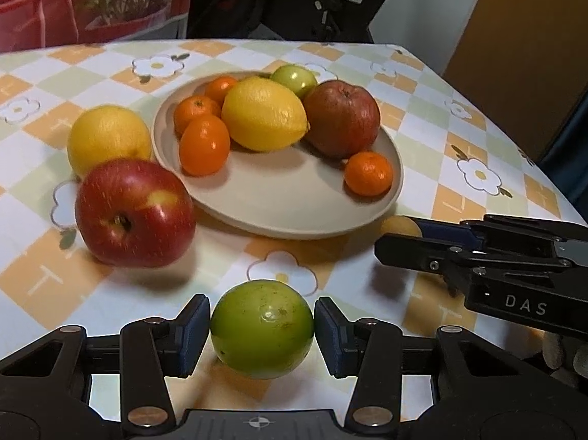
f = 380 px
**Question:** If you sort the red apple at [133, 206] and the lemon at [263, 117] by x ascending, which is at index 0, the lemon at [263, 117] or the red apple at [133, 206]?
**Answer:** the red apple

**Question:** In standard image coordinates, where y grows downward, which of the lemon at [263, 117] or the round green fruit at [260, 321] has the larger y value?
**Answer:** the round green fruit

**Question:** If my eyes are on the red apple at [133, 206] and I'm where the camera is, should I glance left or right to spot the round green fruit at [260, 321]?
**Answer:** right

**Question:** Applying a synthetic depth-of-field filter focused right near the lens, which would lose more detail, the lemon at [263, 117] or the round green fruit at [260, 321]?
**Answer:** the lemon

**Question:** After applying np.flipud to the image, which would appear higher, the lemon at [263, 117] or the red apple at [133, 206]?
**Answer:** the red apple

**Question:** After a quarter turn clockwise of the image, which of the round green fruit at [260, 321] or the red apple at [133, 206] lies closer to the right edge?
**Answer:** the red apple

